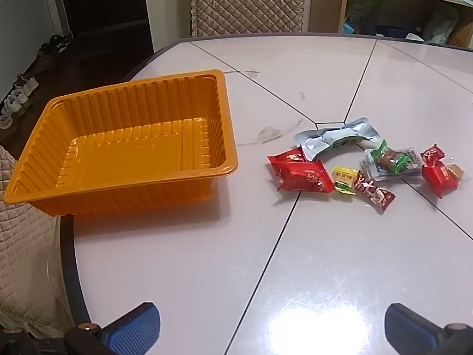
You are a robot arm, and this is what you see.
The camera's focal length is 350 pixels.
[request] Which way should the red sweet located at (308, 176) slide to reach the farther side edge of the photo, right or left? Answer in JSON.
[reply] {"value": "left"}
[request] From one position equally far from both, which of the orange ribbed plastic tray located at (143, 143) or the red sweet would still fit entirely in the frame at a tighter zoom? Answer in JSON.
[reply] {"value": "the red sweet"}
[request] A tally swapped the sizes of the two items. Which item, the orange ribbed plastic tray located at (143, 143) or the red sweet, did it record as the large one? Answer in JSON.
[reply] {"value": "the red sweet"}
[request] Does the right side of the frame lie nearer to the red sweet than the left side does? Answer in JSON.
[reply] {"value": "yes"}
